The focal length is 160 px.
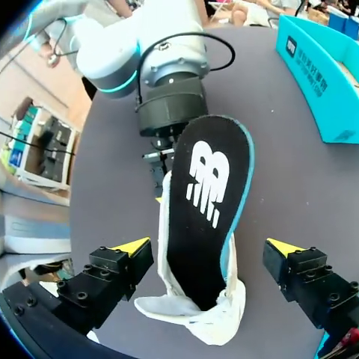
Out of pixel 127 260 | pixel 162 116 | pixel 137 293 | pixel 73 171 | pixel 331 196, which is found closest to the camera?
pixel 127 260

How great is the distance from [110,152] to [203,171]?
32.1cm

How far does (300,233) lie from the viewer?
0.192 m

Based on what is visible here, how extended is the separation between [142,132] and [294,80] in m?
0.387

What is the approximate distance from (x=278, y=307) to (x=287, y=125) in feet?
1.146

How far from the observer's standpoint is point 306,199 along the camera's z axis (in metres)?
0.201

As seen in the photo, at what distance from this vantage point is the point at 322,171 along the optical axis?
19.9 centimetres

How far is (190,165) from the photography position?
4.53 inches

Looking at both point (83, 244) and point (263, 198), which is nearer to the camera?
point (263, 198)

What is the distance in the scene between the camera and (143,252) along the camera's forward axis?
0.097 m

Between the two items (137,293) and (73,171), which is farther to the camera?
(73,171)

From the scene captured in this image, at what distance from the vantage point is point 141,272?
0.305 feet

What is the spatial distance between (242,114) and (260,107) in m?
0.044

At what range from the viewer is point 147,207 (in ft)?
0.958

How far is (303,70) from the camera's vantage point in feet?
0.660

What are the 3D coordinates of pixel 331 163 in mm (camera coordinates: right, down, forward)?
(283, -35, 194)

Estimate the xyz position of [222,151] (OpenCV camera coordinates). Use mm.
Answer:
(27, -18, 96)

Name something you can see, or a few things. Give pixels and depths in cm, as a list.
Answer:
- insole [205,187]: 10.9 cm
